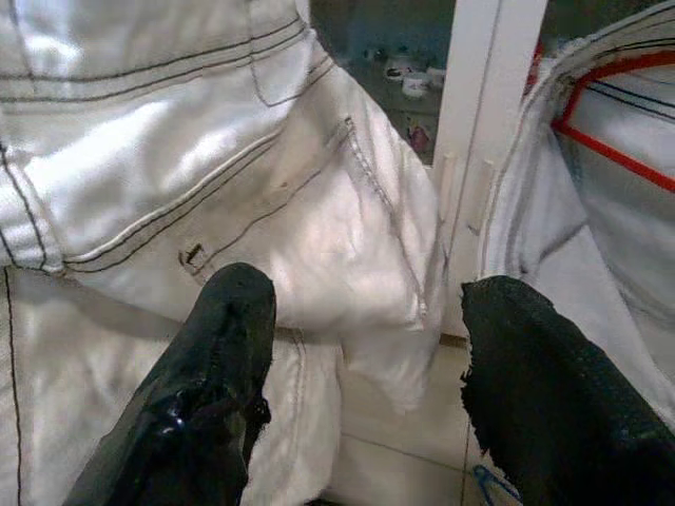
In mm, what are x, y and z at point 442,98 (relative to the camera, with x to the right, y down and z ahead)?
(179, -253, 717)

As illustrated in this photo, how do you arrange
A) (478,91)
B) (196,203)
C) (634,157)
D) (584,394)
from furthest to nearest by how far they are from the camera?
(478,91), (634,157), (196,203), (584,394)

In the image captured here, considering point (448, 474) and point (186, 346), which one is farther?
point (448, 474)

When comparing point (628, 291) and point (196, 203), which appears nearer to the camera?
point (196, 203)

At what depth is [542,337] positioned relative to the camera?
0.237ft

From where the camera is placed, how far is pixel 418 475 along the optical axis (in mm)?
851

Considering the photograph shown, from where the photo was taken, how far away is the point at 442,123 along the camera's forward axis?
0.741 m

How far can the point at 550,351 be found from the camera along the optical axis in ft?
0.230

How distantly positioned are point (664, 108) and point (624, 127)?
0.025 metres

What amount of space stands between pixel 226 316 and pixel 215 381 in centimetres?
1.4

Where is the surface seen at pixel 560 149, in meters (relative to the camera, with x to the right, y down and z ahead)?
(0.178, -0.079, 0.337)

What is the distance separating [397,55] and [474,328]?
80.0cm

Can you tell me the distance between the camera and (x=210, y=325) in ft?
0.235

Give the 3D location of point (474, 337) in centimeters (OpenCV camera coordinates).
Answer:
(3.0, 2.0, 9.4)

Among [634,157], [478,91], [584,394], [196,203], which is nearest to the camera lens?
[584,394]

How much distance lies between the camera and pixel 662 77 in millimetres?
263

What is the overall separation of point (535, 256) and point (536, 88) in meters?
0.136

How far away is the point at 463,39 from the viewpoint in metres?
0.650

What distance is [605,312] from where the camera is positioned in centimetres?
35.4

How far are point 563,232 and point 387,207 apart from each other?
16.7 cm

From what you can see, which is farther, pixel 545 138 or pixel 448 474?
pixel 448 474

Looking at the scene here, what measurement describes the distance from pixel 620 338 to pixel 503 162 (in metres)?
0.177

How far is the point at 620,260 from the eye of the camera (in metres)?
0.329
